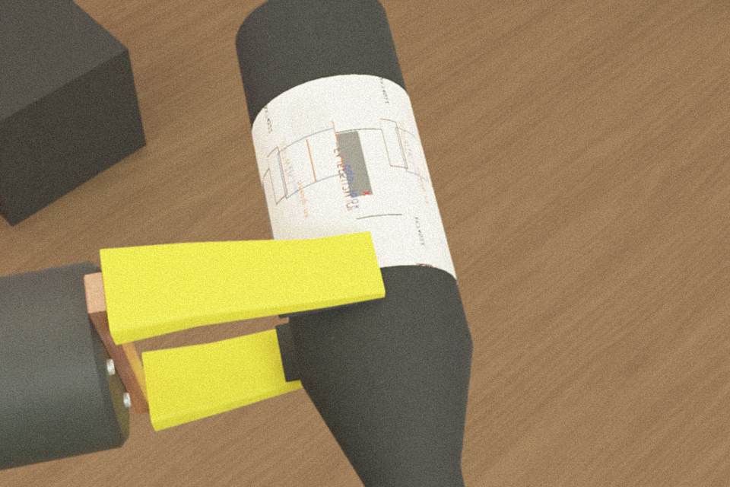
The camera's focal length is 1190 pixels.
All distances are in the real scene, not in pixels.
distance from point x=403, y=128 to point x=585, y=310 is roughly 146.8 cm
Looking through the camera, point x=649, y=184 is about 200.3 cm away.
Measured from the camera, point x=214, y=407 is 43.7 cm away.
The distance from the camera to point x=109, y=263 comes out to 36.1 cm.
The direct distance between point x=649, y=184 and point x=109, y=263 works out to 173.8 cm.
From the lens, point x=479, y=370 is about 177.4 cm away.
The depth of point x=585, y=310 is 184.3 cm.
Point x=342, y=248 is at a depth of 38.0 cm.
